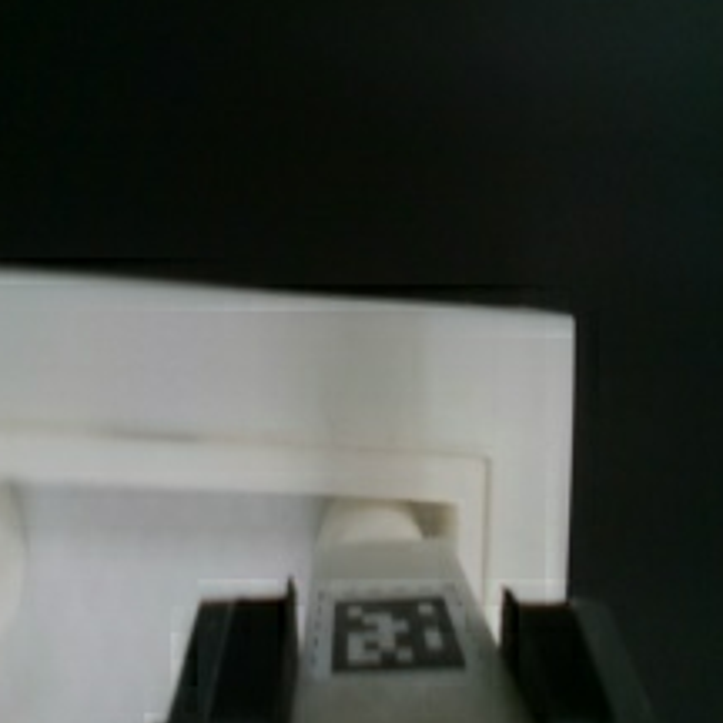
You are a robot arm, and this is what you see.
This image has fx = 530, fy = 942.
Q: Which is further off, the point at (329, 393) or the point at (463, 276)? Reply in plain English.
A: The point at (463, 276) is the farther one.
Q: What's the straight distance from the point at (500, 450) over to the point at (329, 393), in centimetres? Reply in plain English.
A: They're about 4 cm apart.
Q: From the point at (446, 309), how far is the point at (359, 212), in centimetres? Reply in plain English.
A: Best guess: 4 cm.
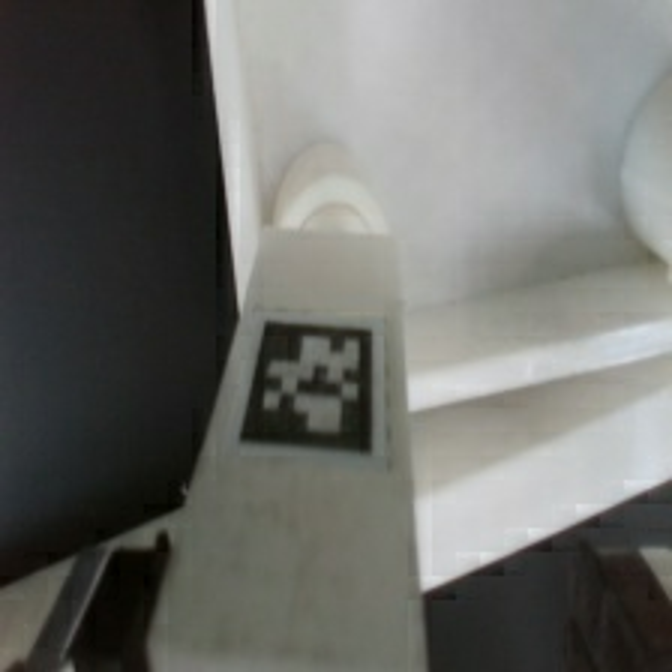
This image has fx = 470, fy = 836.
Q: Which is further off, the point at (13, 424) or the point at (298, 244)? Reply in plain English.
A: The point at (13, 424) is the farther one.
Q: What's the straight distance from the point at (19, 208) over to the point at (361, 100), in centimetres? Reply in plain English.
A: They're about 10 cm apart.
Q: From the point at (250, 460), how far is the point at (13, 424), in centimetres? Reply in plain English.
A: Best guess: 13 cm.
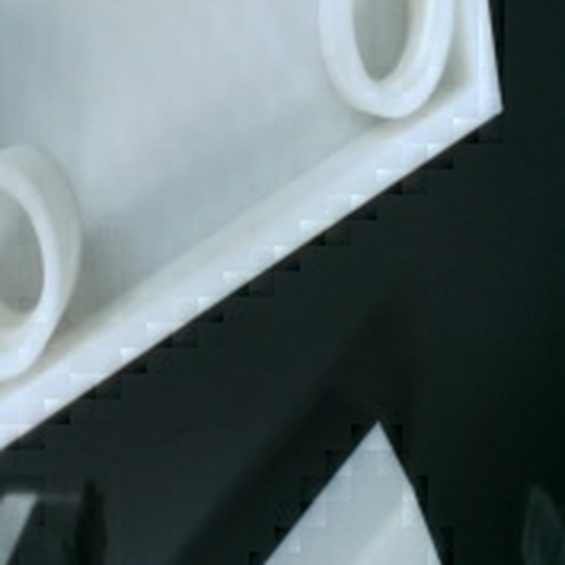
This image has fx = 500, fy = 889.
Q: Which is further off, the point at (486, 314) or the point at (467, 17)? Reply in plain English.
A: The point at (486, 314) is the farther one.
Q: What's the straight distance from the point at (164, 189) over to the point at (327, 122), in centimetres? Reply in plain English.
A: They're about 5 cm apart.
Q: From the point at (467, 17), how far is the point at (94, 145), in centimetres? Reply in plain English.
A: Best guess: 11 cm.
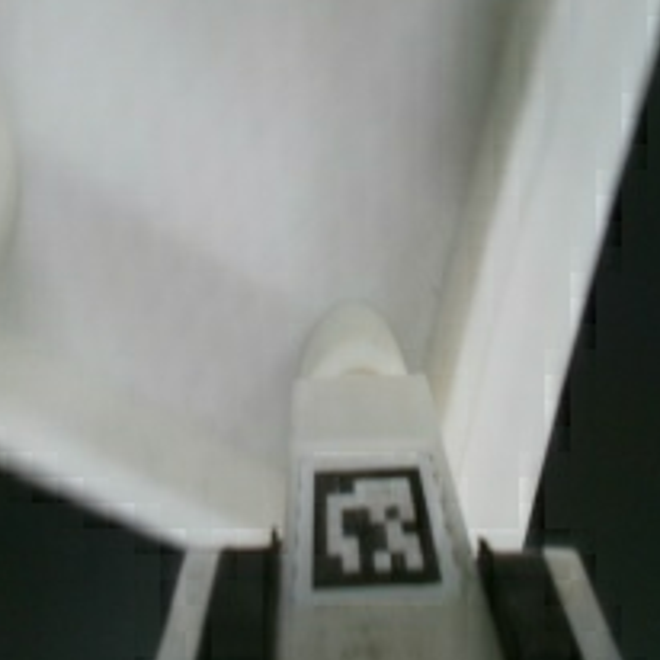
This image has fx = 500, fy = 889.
Q: What's the straight distance from the point at (469, 379) over to the point at (386, 100), in centimetres? Reply in plain English.
A: They're about 5 cm apart.
Q: From the point at (190, 386), how far is the point at (14, 72), in centimetres? Reply in plain English.
A: Best guess: 7 cm.
